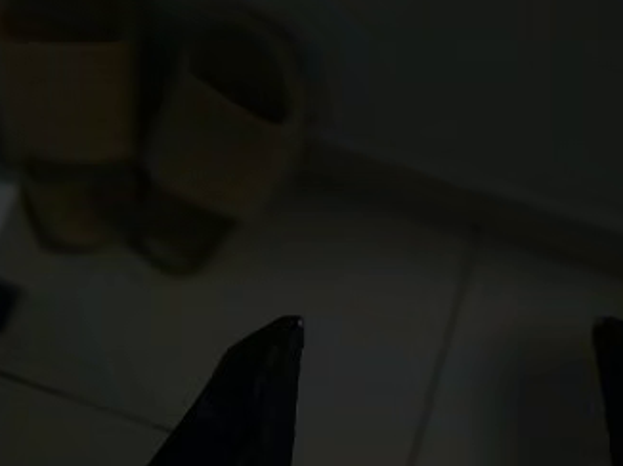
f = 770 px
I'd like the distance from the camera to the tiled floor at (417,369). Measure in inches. 28.7 in
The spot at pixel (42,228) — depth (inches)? 30.8 in
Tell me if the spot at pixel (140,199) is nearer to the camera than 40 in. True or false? true
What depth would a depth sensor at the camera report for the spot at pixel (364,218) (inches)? 31.3 in
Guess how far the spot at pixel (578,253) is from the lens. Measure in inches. 30.8 in
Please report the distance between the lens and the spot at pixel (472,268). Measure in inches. 30.5 in
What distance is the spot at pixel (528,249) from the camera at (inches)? 30.8 in
